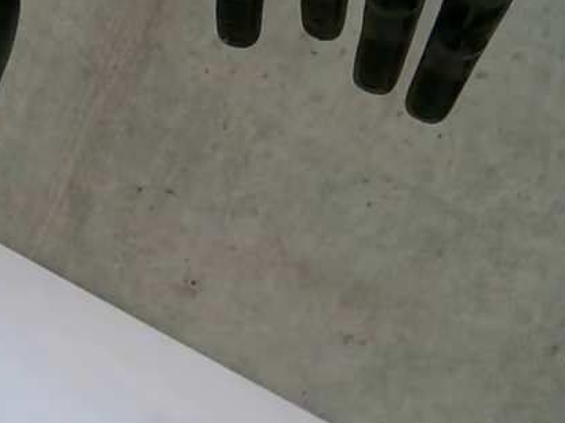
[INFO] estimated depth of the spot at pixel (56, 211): 0.674 m
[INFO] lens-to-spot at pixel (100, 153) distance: 0.665 m
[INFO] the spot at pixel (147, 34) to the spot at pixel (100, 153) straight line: 0.158 m
